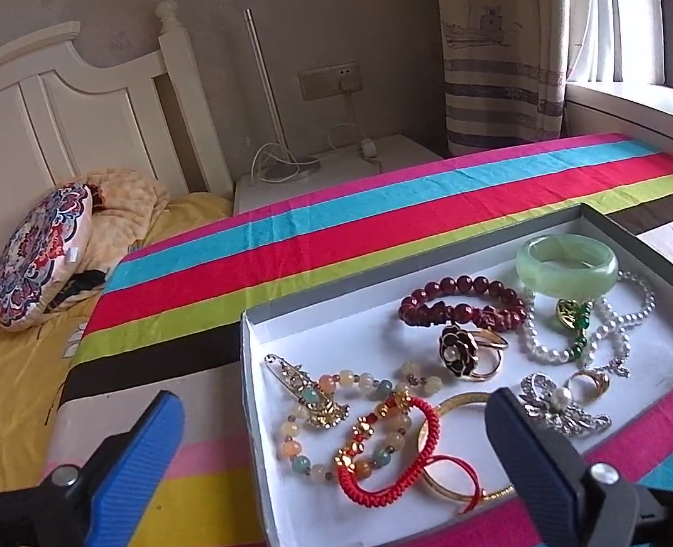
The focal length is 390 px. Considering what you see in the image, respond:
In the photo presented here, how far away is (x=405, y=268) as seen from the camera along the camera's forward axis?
26.7cm

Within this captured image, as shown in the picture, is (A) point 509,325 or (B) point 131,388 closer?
(A) point 509,325

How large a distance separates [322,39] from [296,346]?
38.33 inches

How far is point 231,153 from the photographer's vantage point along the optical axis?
103.9 centimetres

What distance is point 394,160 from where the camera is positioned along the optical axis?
923mm

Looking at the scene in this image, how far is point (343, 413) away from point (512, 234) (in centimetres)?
18.4

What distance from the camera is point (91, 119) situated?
2.805 feet

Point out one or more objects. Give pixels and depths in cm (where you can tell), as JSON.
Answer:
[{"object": "thin gold bangle", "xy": [452, 494]}, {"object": "red woven cord bracelet", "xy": [385, 459]}, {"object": "pearl", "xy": [559, 403], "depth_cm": 16.3}]

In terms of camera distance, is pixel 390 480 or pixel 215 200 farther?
pixel 215 200

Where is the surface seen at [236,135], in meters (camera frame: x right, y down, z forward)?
(-0.279, -0.389, 1.018)

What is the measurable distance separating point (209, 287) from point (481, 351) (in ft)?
0.802

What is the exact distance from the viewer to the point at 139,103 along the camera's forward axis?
2.874 ft

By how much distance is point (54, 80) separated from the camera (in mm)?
762

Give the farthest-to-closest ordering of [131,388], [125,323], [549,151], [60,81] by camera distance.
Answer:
[60,81] → [549,151] → [125,323] → [131,388]

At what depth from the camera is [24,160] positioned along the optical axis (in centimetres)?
84.2

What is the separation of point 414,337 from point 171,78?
0.950m

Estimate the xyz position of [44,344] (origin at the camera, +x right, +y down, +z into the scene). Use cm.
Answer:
(-59.6, 13.7, 61.7)

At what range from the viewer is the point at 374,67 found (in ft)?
3.298
